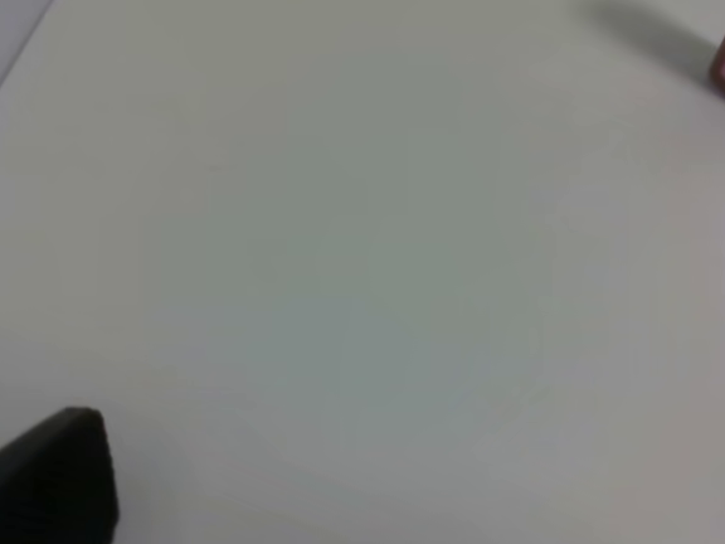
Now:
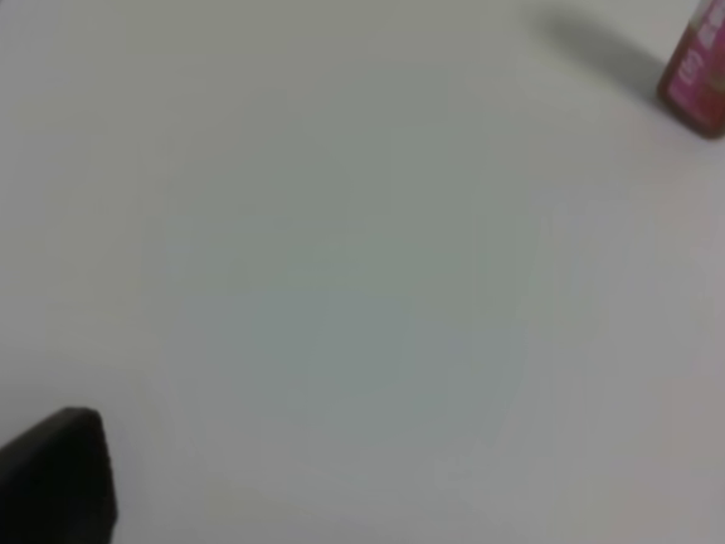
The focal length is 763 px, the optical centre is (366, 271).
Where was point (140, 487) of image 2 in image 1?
[194, 450]
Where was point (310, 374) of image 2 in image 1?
[360, 345]
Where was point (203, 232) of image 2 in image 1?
[253, 209]
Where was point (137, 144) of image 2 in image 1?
[189, 126]
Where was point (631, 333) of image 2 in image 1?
[687, 309]
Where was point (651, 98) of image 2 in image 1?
[703, 81]
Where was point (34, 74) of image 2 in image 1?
[90, 62]
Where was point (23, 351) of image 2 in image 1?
[80, 320]
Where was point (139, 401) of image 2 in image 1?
[192, 368]
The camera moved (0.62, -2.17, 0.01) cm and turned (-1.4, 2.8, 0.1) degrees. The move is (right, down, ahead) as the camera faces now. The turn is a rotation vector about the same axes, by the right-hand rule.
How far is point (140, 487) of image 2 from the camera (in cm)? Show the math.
In image 1: (194, 450)
Lens distortion: small
Corrected for the turn = (194, 450) rotated by (1.4, -2.8, -0.1) degrees = (156, 433)
Parallax in y = 433 - 487 = -54 px
Pixels from centre = 433 - 271 = 162 px
Depth = (focal length · move down - pixels from centre · move ahead) / parallax = (763 · (-2.17) - 162 · 0.01) / (-54) = (-1655.71 - 1.62) / (-54) = -1657.33 / (-54) = 30.7 cm
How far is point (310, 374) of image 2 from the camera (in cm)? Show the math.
In image 1: (360, 345)
Lens distortion: small
Corrected for the turn = (360, 345) rotated by (1.4, -2.8, -0.1) degrees = (323, 326)
Parallax in y = 326 - 374 = -48 px
Pixels from centre = 326 - 271 = 55 px
Depth = (focal length · move down - pixels from centre · move ahead) / parallax = (763 · (-2.17) - 55 · 0.01) / (-48) = (-1655.71 - 0.55) / (-48) = -1656.26 / (-48) = 34.5 cm
